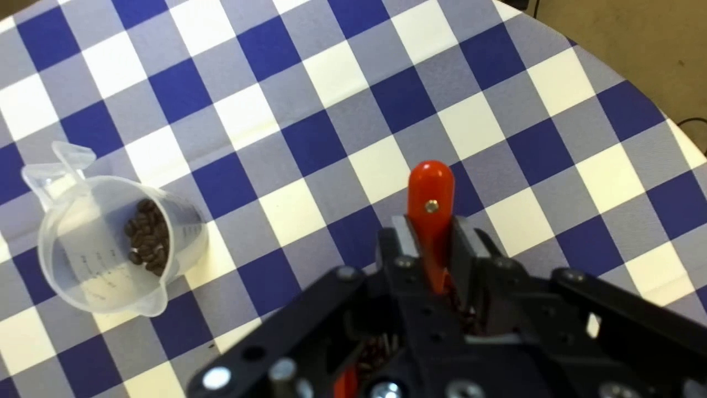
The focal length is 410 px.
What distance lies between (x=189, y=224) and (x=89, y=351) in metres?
0.155

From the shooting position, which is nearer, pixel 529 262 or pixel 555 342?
pixel 555 342

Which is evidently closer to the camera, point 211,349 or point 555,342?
point 555,342

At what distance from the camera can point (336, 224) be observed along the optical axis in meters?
0.334

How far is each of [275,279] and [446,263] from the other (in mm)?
204

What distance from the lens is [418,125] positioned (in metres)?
0.335

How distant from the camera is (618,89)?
0.333 metres

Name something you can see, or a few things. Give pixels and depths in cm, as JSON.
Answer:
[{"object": "spoon", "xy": [431, 185], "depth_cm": 15.7}, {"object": "jug", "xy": [103, 221], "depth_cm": 30.1}]

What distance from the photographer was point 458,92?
335mm

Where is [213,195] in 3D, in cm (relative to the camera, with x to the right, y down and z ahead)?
(-11.5, -0.3, 33.5)

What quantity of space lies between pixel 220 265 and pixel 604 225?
317 mm

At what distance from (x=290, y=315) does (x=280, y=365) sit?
17 mm

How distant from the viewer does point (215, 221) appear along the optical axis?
1.099 feet

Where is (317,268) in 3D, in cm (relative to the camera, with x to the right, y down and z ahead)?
(-2.9, 5.7, 33.4)

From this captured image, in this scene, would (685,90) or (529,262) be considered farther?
(685,90)

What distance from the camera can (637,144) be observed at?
33.2 centimetres

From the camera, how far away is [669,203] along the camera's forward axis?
33.1cm

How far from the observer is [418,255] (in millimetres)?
133
